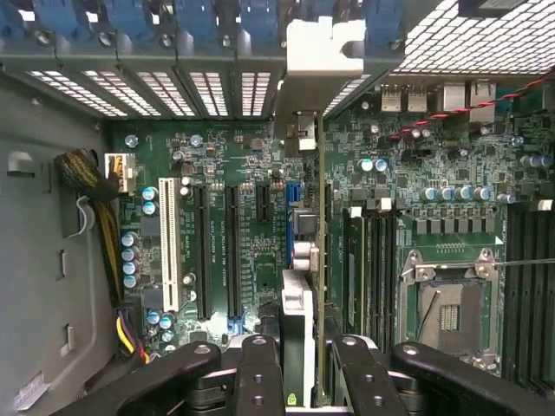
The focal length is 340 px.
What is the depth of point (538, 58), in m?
0.179
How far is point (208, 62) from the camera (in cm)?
12.4
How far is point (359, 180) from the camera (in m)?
0.237
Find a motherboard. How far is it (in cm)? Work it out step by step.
Pixel: (417, 199)
Edge pixels: (120, 215), (507, 234)
Span in pixels = sqrt((507 - 120)**2 + (234 - 215)**2) = 387 px
Real span ~ 27.6 cm
Distance from the camera = focal length * real span / span in pixels = 340 * 27.6 / 387 = 24.2 cm
